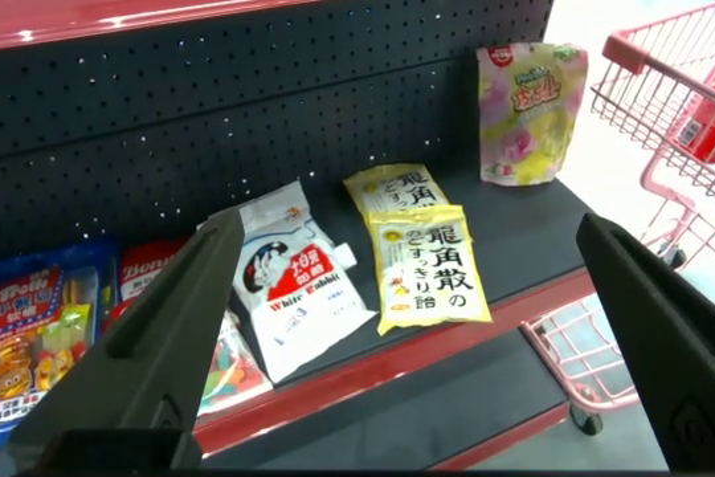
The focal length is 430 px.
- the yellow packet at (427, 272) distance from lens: 53.2cm
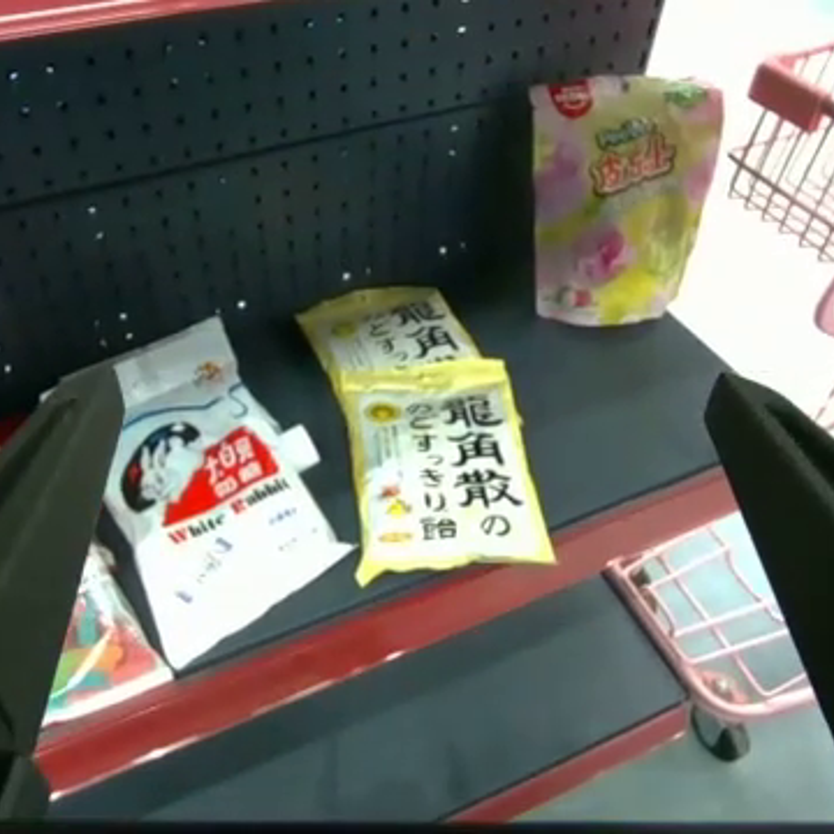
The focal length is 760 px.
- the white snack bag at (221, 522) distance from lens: 49.5cm
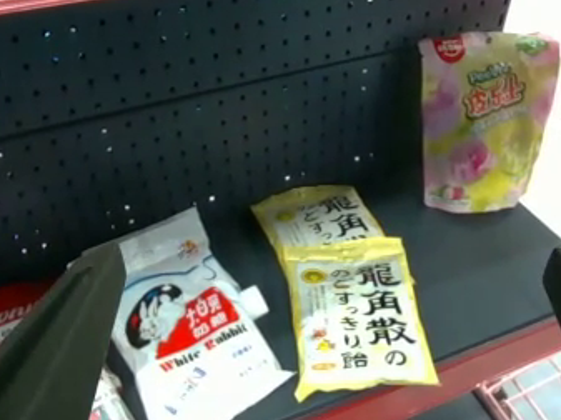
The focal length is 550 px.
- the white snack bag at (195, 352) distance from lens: 49.5cm
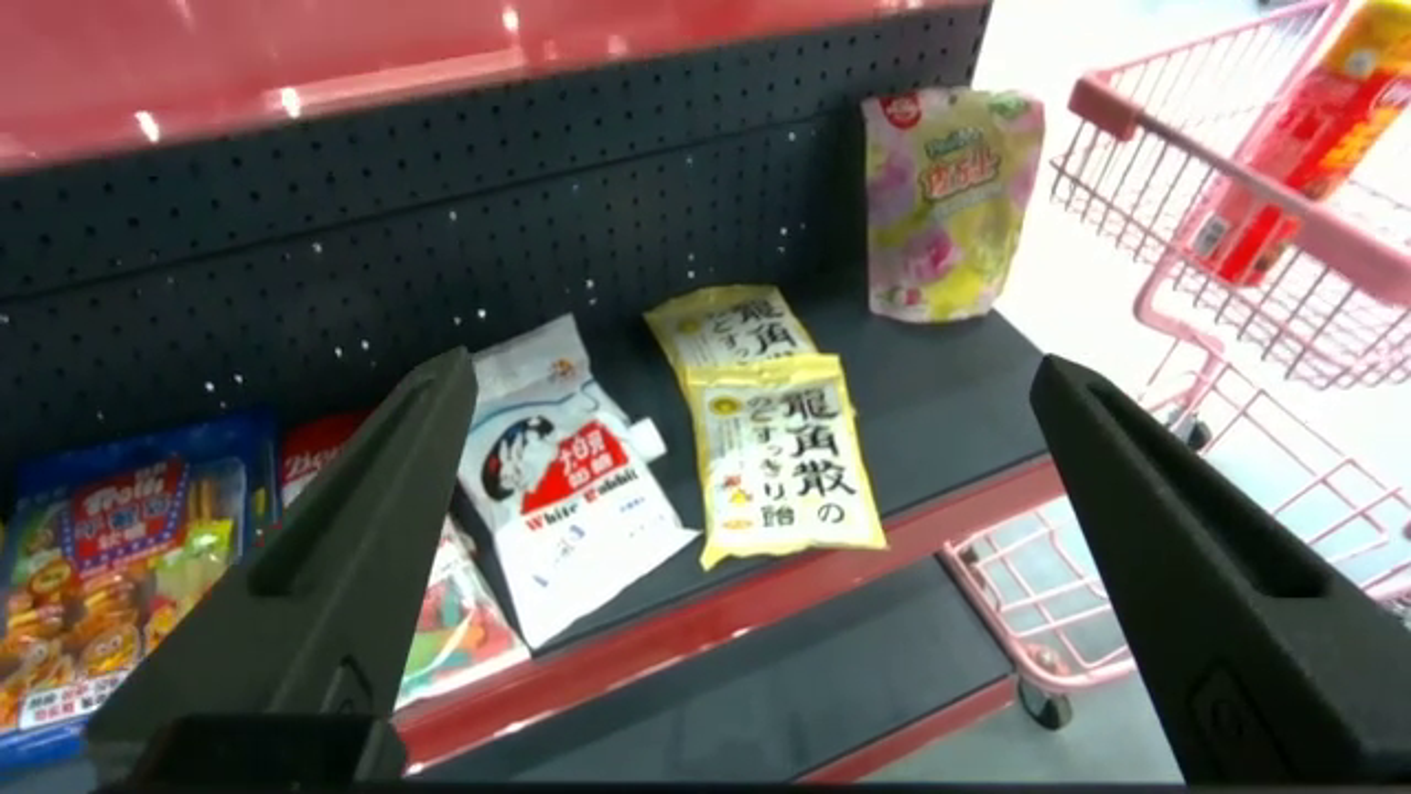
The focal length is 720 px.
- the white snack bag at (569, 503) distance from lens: 50.7cm
